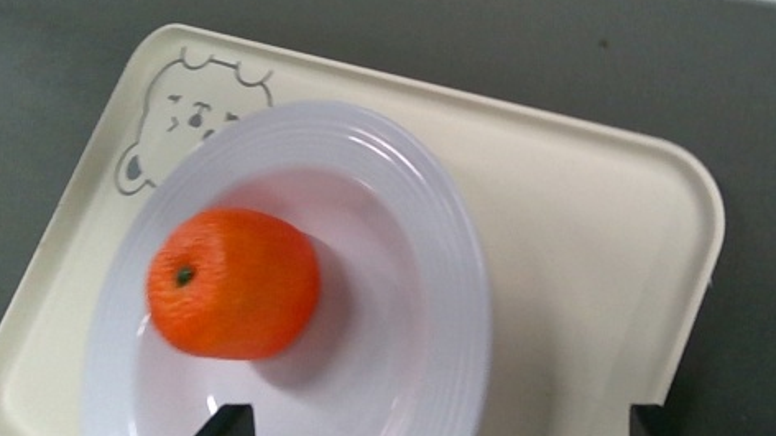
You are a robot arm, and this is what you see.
Jaw opening for the orange?
Answer:
Approx. 70 mm.
From where this photo was taken, how far away is the tray?
Answer:
Approx. 255 mm.
